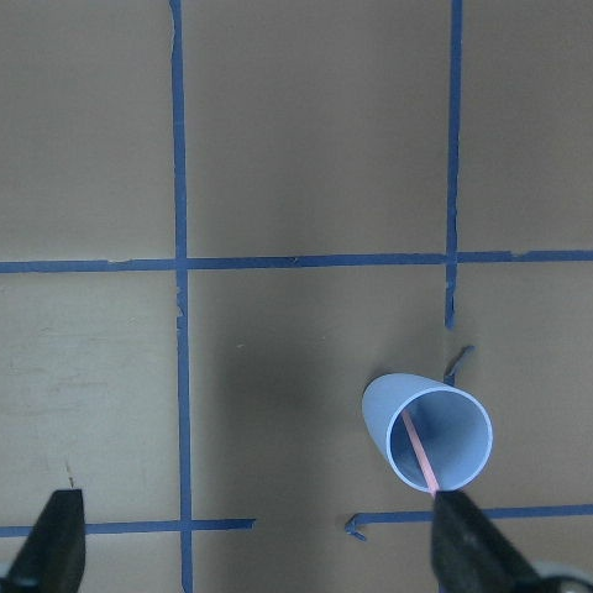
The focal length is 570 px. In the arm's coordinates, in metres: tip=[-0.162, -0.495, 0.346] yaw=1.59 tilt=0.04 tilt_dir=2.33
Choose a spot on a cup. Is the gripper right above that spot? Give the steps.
Cup: pixel (428, 433)
Going straight down, the gripper lands at: (212, 331)
Gap right in the picture ≈ 0.186 m
Gap up in the picture ≈ -0.087 m
Picture right, in the arm's axes = (cos(yaw), sin(yaw)) = (cos(1.59), sin(1.59)) = (-0.019, 1.000)
Picture up, in the arm's axes = (-sin(yaw), cos(yaw)) = (-1.000, -0.019)
Move = gap right × picture right + gap up × picture up = 0.186 × (-0.019, 1.000) + (-0.087) × (-1.000, -0.019) = (0.083, 0.188) m
Target = tip + move = (-0.162, -0.495) + (0.083, 0.188) = (-0.079, -0.307) m
Distance to move = √(0.083² + 0.188²) = 0.206 m
Lined up (within 0.02 m)? 0.206 ≥ 0.02, so no
